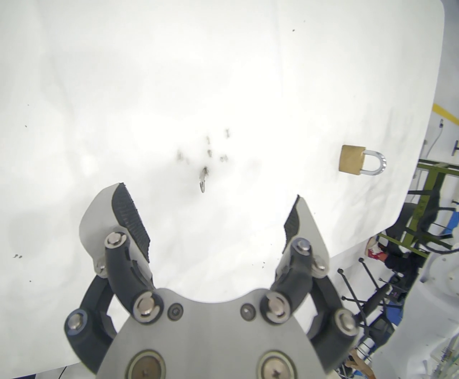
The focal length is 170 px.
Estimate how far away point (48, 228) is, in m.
0.143
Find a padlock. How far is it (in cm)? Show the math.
Position in the image: (353, 155)
Edges: (361, 173), (364, 147)
Size in pixels = sqrt((364 - 361)^2 + (173 - 147)^2) = 26 px
Physical size ≈ 4.0 cm
Distance = focal length * physical size / size in pixels = 170 * 4.0 / 26 = 26.2 cm
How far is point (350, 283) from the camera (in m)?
2.292
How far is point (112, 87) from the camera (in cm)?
13.1
